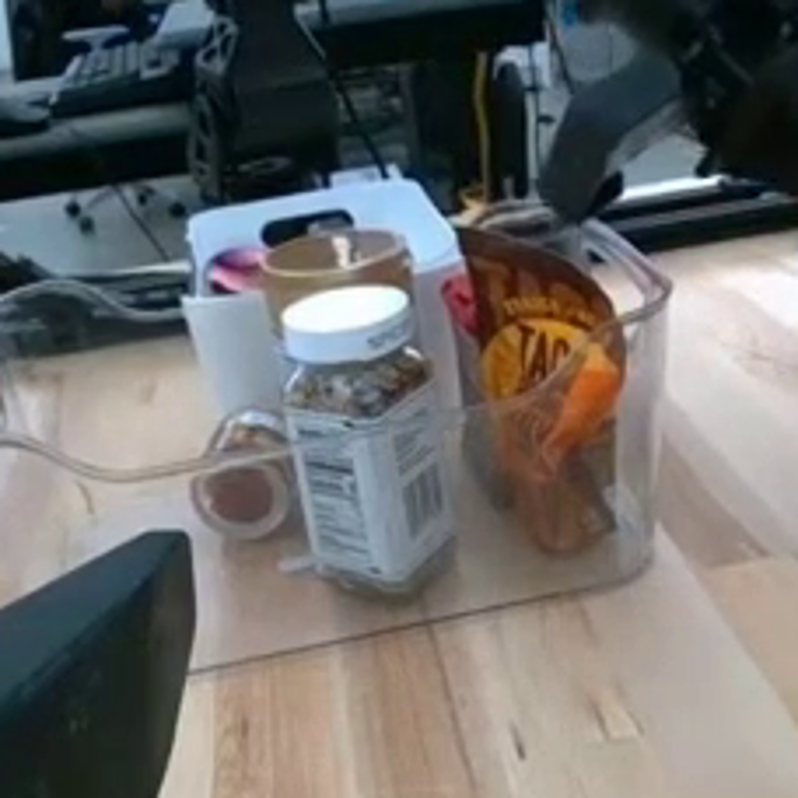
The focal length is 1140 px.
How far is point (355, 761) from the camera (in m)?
0.35
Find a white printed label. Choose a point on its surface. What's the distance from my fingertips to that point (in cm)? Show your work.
Where the fingertips would meet: at (550, 589), depth ≈ 10.9 cm
White printed label: at (379, 512), depth ≈ 39.6 cm
Ahead = object depth − fingertip depth = 39.6 − 10.9 = 28.7 cm
Right of the fingertips ≈ -3.2 cm
Down from the fingertips ≈ 2.2 cm
Distance = √(ahead² + right² + down²) = √(28.7² + (-3.2)² + 2.2²) = 29.0 cm
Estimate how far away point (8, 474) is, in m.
0.36
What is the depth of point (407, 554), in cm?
40.4
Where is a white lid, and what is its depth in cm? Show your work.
Location: (348, 323)
Edge pixels: (285, 323), (411, 323)
Apparent size = 411 − 285 = 126 px
Real size ≈ 4.3 cm
Distance = focal length × real size ÷ apparent size = 1140 × 4.3 ÷ 126 = 38.9 cm
